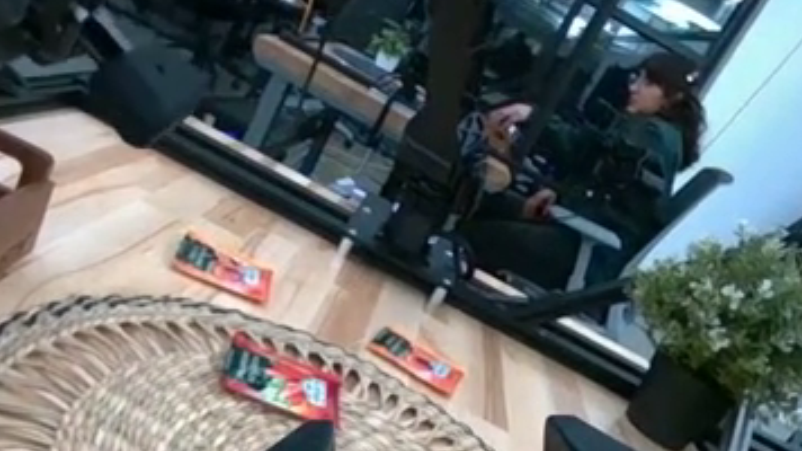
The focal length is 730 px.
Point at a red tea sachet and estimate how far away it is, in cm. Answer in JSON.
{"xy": [271, 377], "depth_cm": 44.8}
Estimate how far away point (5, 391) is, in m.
0.336
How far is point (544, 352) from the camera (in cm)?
74.8
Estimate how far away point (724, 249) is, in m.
0.600
